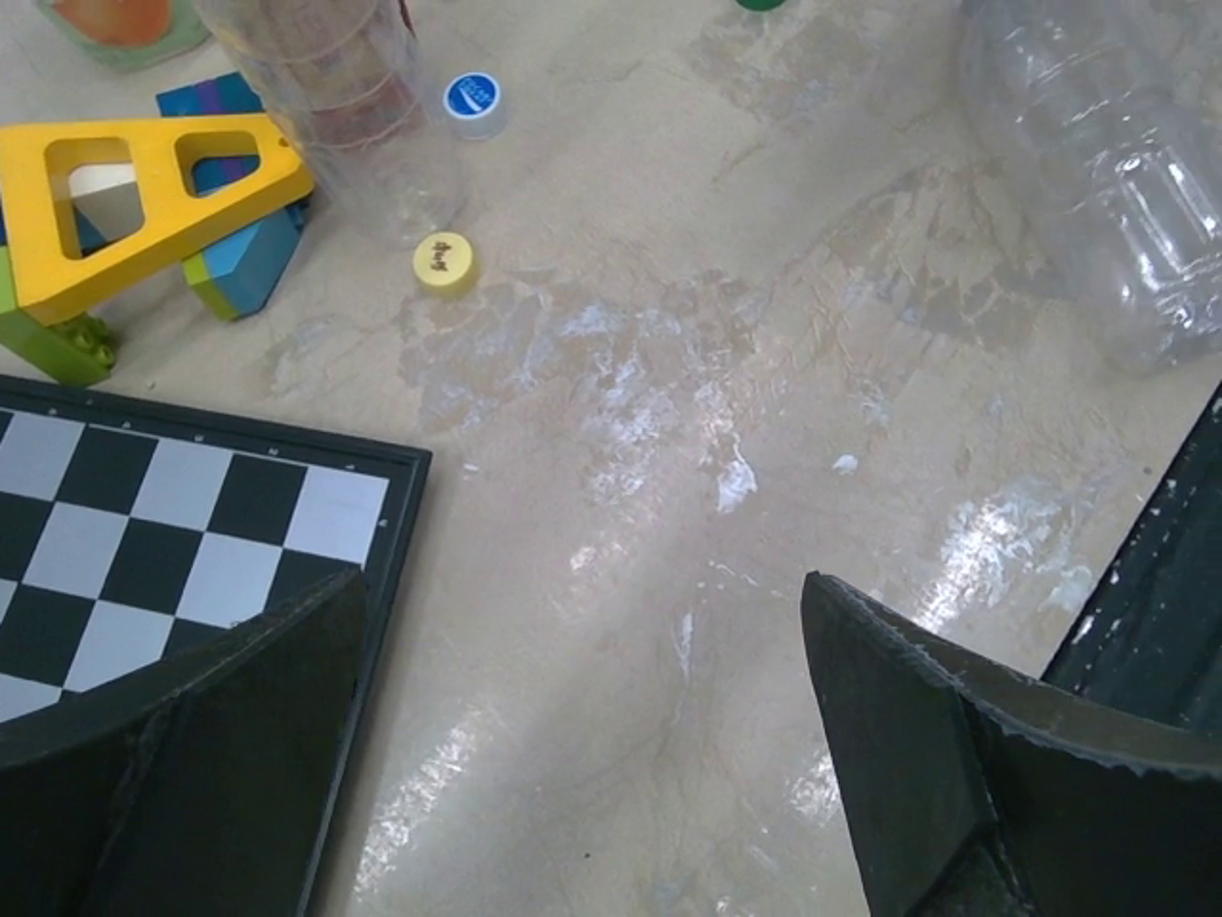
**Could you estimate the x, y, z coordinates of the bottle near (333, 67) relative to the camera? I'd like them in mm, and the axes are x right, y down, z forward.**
(-99, -135, 252)

